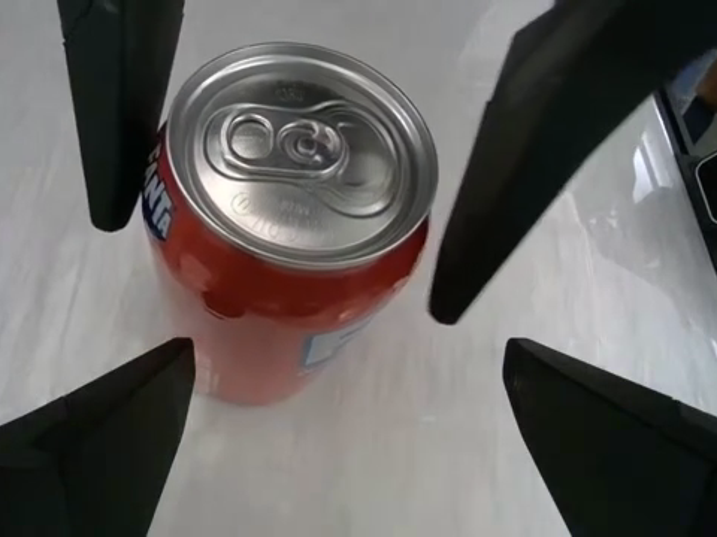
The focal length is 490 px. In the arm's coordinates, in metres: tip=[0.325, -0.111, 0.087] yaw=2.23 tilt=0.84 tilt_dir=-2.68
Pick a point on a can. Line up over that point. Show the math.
Can: pixel (289, 191)
Going straight down, the gripper lands at: (346, 357)
Offset right in the picture: about -0.020 m
Offset up in the picture: about 0.020 m
Picture right, in the arm's axes = (cos(yaw), sin(yaw)) = (cos(2.23), sin(2.23)) = (-0.612, 0.790)
Picture up, in the arm's axes = (-sin(yaw), cos(yaw)) = (-0.790, -0.612)
Move = offset right * picture right + offset up * picture up = -0.020 * (-0.612, 0.790) + 0.020 * (-0.790, -0.612) = (-0.004, -0.028) m
Target = tip + move = (0.325, -0.111) + (-0.004, -0.028) = (0.321, -0.139) m
Length of the move = sqrt((-0.004)^2 + (-0.028)^2) = 0.028 m
Lined up to begin with (within 0.02 m)? 0.028 >= 0.02, so no
